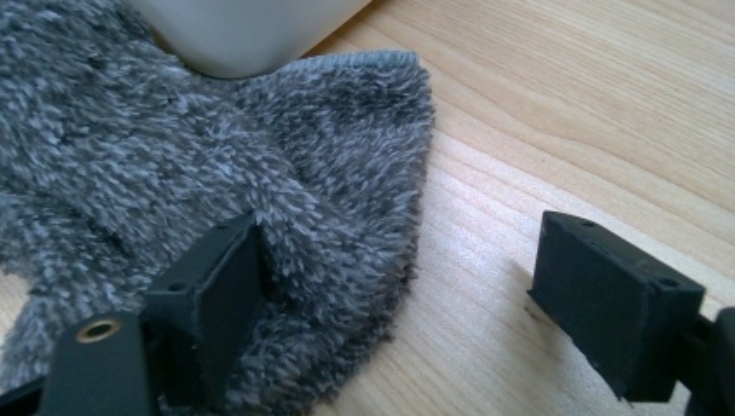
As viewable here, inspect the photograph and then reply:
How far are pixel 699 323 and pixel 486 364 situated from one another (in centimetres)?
5.4

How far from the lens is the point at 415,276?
0.12 meters

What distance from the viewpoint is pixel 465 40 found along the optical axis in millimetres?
160

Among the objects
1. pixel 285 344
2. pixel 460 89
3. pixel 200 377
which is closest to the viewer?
pixel 200 377

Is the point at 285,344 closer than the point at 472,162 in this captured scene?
Yes

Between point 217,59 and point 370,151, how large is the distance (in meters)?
0.07

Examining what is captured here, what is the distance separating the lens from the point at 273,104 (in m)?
0.12

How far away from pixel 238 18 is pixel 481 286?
12.2cm

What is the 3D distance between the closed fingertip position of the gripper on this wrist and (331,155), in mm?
29

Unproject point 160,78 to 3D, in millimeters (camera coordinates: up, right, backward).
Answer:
(41, -66, -120)

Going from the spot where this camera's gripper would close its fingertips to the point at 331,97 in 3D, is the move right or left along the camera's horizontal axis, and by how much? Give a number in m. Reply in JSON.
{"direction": "left", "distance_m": 0.019}

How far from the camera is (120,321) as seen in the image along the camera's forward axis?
0.198 ft

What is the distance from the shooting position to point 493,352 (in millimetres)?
106

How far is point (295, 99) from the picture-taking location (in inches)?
4.47

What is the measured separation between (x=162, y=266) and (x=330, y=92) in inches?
2.62

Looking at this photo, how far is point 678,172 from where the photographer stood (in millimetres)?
126

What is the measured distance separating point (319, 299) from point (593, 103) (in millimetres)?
126

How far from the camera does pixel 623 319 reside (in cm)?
6.6

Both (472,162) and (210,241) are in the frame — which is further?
(472,162)

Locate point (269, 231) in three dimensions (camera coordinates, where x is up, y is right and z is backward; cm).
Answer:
(-0.6, -2.3, -8.9)

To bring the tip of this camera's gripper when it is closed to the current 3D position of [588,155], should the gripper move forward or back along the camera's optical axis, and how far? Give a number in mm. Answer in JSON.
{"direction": "forward", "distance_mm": 19}

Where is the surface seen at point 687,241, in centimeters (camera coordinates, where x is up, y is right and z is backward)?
(-1.1, 9.9, -11.5)

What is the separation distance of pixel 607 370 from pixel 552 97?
0.11 metres

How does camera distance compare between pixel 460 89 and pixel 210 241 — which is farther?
pixel 460 89

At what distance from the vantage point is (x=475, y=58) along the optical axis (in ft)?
0.51

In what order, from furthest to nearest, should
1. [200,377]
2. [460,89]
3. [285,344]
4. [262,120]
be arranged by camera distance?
[460,89] > [262,120] > [285,344] > [200,377]

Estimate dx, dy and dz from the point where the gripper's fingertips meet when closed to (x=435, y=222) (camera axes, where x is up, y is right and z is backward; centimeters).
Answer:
(0.2, 1.4, -1.1)
